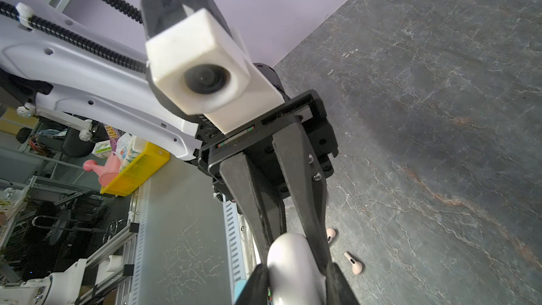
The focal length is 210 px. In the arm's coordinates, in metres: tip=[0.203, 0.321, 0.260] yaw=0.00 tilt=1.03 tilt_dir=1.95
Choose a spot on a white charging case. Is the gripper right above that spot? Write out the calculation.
White charging case: at (297, 300)
Going straight down, the gripper lands at: (294, 277)
Error right in the picture ≈ 0.007 m
Error up in the picture ≈ -0.007 m
Picture right, in the arm's axes = (cos(yaw), sin(yaw)) = (cos(0.00), sin(0.00)) = (1.000, 0.000)
Picture up, in the arm's axes = (-sin(yaw), cos(yaw)) = (0.000, 1.000)
Move = error right * picture right + error up * picture up = 0.007 * (1.000, 0.000) + (-0.007) * (0.000, 1.000) = (0.007, -0.007) m
Goal = tip + move = (0.203, 0.321) + (0.007, -0.007) = (0.210, 0.314) m
Distance to move = sqrt(0.007^2 + (-0.007)^2) = 0.010 m
Lined up (within 0.02 m)? 0.010 < 0.02, so yes
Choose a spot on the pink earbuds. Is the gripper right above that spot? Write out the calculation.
Pink earbuds: at (354, 262)
Going straight down, the gripper lands at: (294, 277)
Error right in the picture ≈ -0.043 m, after correcting for the viewing angle (in raw pixels, the point is right of the landing spot)
Error up in the picture ≈ 0.012 m
Picture right, in the arm's axes = (cos(yaw), sin(yaw)) = (cos(0.00), sin(0.00)) = (1.000, 0.000)
Picture up, in the arm's axes = (-sin(yaw), cos(yaw)) = (0.000, 1.000)
Move = error right * picture right + error up * picture up = -0.043 * (1.000, 0.000) + 0.012 * (0.000, 1.000) = (-0.043, 0.012) m
Goal = tip + move = (0.203, 0.321) + (-0.043, 0.012) = (0.160, 0.333) m
Distance to move = sqrt((-0.043)^2 + 0.012^2) = 0.045 m
Lined up (within 0.02 m)? 0.045 >= 0.02, so no
